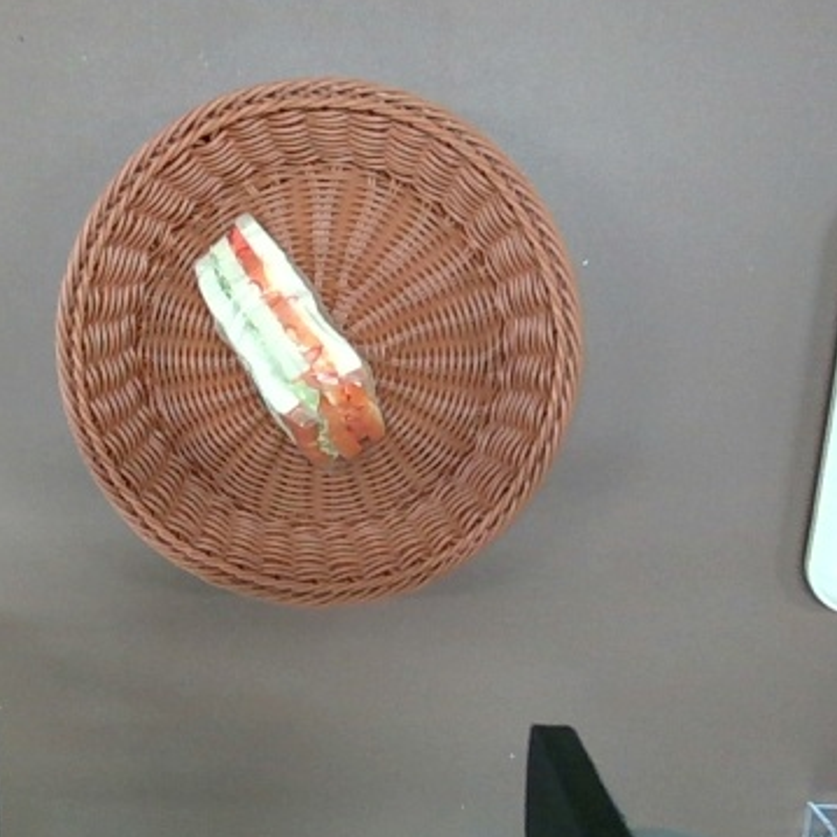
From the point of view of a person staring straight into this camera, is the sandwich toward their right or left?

right

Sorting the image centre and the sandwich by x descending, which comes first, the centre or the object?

the centre

